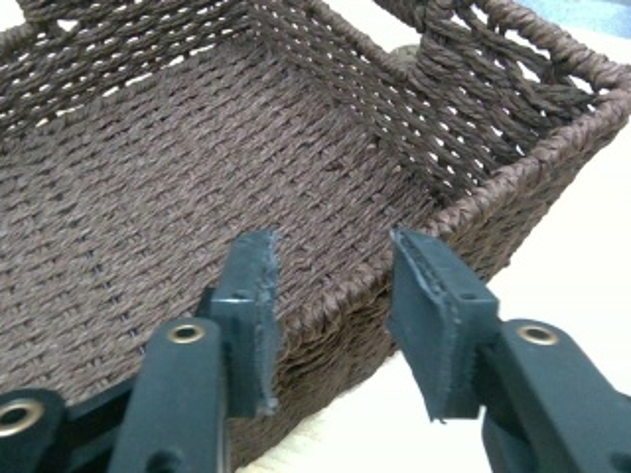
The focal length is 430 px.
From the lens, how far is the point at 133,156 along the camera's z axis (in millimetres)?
260

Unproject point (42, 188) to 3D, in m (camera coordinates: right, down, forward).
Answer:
(-0.163, -0.029, 0.248)

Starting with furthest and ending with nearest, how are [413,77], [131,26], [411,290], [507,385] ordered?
1. [131,26]
2. [413,77]
3. [411,290]
4. [507,385]

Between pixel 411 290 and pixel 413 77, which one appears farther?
pixel 413 77

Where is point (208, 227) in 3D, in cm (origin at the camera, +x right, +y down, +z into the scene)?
(-6.0, -0.5, 23.6)

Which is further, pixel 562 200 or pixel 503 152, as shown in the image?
pixel 562 200

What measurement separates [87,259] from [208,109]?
124 millimetres

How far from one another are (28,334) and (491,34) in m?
0.27

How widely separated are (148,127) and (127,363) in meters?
0.15

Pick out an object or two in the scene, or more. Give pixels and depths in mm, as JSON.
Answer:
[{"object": "basket", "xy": [77, 227], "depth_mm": 236}]

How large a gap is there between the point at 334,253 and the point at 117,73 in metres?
0.20

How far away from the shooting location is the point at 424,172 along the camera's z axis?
254 millimetres

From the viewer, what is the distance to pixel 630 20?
1.32m

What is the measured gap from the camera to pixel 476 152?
233 mm

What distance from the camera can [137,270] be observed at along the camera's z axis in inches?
8.81

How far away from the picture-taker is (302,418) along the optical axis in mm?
197

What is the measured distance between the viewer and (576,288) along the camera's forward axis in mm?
239

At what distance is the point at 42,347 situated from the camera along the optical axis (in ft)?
0.66
